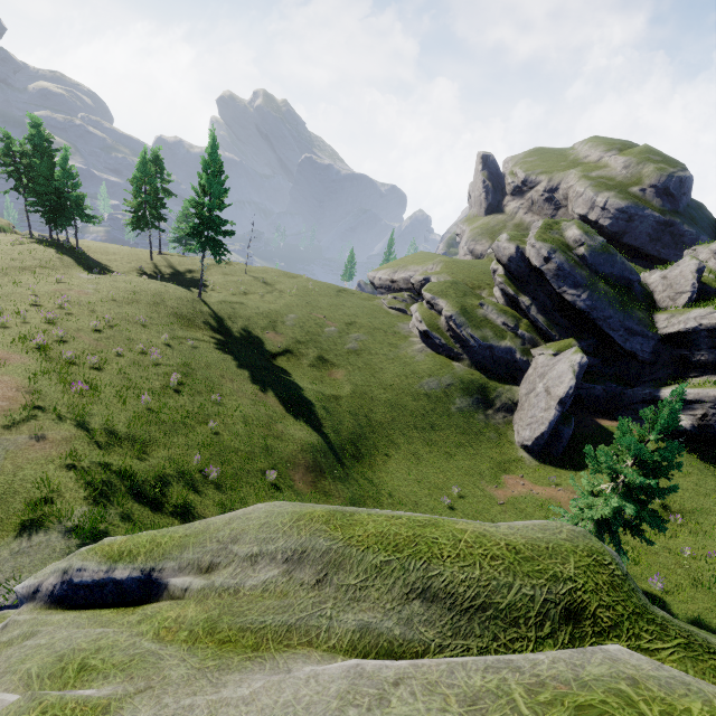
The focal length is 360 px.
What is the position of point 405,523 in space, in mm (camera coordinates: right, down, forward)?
(370, 1286, 2789)

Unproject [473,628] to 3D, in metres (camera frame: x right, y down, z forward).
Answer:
(0.69, 1.62, 2.15)

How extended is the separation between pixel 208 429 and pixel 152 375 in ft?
19.3

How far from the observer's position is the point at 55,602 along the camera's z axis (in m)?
4.17

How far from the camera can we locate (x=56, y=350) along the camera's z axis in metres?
20.8

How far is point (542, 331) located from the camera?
121 ft

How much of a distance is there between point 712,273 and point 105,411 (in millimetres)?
49033

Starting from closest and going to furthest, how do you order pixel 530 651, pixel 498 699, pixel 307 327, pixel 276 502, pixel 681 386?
pixel 498 699 < pixel 530 651 < pixel 276 502 < pixel 681 386 < pixel 307 327

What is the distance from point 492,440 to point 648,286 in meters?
22.0

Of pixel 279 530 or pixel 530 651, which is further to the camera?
pixel 279 530

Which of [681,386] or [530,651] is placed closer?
[530,651]

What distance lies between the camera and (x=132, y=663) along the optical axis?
7.83 ft

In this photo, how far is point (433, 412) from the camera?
105ft

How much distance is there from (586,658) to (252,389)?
26438mm

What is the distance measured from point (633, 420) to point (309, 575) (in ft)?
126

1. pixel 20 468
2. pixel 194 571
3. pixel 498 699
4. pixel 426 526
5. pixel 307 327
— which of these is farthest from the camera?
pixel 307 327

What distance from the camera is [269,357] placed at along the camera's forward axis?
32.3 m

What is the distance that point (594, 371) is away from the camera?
34.3 metres

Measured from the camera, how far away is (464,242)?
2530 inches

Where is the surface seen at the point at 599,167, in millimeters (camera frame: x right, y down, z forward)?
(38112, -30154, 56594)

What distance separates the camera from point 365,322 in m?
42.9

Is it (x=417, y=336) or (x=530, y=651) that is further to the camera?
(x=417, y=336)

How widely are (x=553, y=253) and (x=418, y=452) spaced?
22873mm
